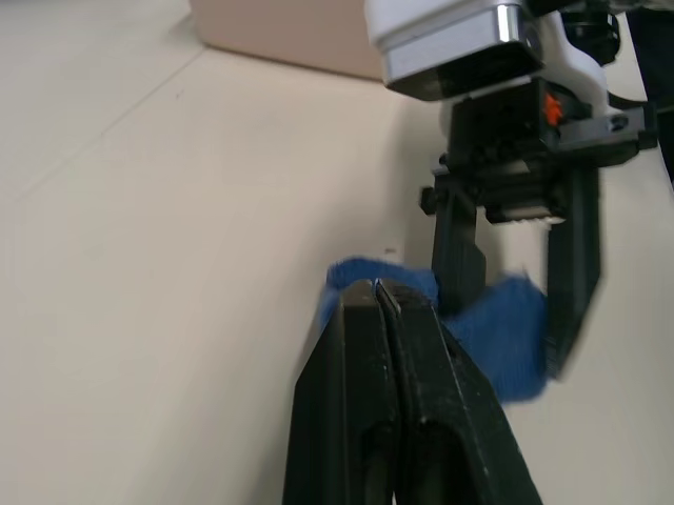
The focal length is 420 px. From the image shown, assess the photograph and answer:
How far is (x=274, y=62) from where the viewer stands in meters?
0.38

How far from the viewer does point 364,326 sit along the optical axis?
71 mm

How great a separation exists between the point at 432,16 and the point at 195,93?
282mm

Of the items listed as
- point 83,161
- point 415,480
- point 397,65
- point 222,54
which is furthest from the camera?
point 222,54

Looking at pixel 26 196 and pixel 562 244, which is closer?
pixel 562 244

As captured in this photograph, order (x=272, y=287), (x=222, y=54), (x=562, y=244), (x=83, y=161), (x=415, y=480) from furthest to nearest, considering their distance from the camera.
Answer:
(x=222, y=54), (x=83, y=161), (x=272, y=287), (x=562, y=244), (x=415, y=480)

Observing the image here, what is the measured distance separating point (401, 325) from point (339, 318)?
1.1 centimetres

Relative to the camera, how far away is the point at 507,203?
17.0 centimetres

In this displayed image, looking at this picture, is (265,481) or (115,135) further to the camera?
(115,135)

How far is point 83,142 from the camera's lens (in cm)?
29.6

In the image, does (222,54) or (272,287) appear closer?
(272,287)

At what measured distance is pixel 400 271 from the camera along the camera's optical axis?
0.535 feet

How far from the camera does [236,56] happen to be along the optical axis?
0.39m

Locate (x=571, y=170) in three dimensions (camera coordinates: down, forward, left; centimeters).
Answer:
(-2.9, 14.8, -8.4)

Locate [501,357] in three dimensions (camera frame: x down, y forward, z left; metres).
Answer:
(0.033, 0.129, -0.051)

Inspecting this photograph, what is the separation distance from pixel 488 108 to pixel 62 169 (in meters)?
0.27

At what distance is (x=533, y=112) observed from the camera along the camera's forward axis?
0.14m

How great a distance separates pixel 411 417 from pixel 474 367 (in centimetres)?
1.6

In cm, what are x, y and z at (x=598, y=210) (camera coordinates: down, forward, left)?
(-1.4, 14.5, -9.2)

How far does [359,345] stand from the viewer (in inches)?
2.64

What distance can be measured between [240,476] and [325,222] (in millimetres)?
138

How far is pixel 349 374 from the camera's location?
0.06m

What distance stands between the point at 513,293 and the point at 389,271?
4.5 centimetres
